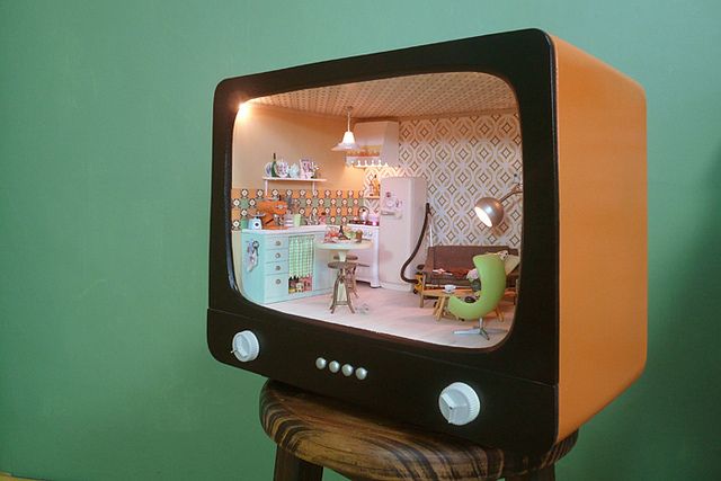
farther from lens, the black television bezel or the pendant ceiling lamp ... the pendant ceiling lamp
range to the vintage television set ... 742 millimetres
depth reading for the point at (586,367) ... 791 millimetres
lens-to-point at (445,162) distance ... 1055 millimetres
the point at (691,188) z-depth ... 1092 millimetres
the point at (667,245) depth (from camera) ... 1113 millimetres
